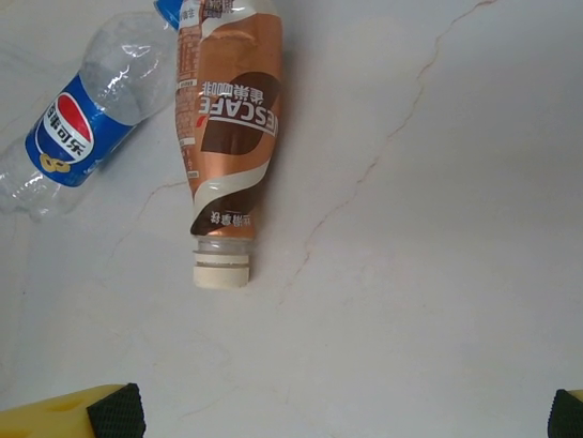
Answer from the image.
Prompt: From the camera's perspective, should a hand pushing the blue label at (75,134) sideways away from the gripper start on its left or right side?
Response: right

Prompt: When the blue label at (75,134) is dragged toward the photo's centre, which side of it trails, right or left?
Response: left

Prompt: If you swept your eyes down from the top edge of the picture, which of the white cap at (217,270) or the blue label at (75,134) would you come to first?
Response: the blue label

